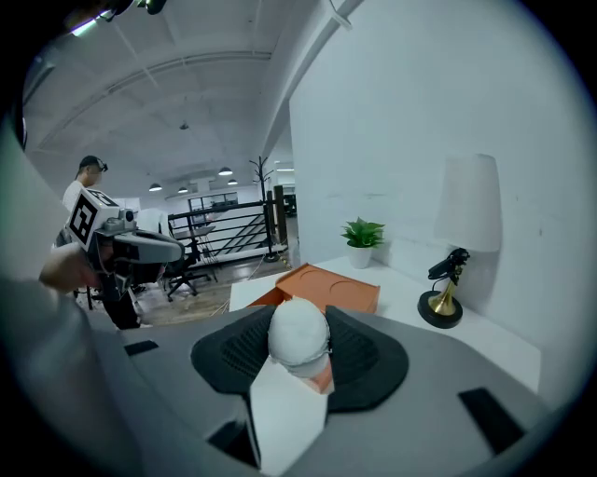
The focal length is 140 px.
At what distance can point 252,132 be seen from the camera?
3.485 meters

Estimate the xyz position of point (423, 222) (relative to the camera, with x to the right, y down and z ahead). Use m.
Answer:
(0.402, -0.052, 0.370)

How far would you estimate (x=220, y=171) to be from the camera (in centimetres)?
405.4

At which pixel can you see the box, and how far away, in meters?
(328,286), 0.356 meters

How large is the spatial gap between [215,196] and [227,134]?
2.088 metres

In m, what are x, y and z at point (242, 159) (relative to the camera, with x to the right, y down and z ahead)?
(-1.970, -2.671, 4.198)

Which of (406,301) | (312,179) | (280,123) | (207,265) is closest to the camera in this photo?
(406,301)

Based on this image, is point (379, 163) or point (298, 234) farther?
point (298, 234)

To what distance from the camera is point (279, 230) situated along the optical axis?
288.4cm

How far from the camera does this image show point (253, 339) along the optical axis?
0.075 m

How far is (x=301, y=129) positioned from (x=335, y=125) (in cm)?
54.2

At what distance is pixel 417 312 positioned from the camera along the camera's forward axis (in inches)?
11.33

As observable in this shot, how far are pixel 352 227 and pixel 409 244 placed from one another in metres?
0.226

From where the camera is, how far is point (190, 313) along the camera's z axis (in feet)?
4.074

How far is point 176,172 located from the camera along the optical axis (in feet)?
12.383

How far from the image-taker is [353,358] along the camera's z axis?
6.3 centimetres

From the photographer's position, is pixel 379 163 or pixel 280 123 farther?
pixel 280 123

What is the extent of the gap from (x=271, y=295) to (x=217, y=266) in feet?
8.231
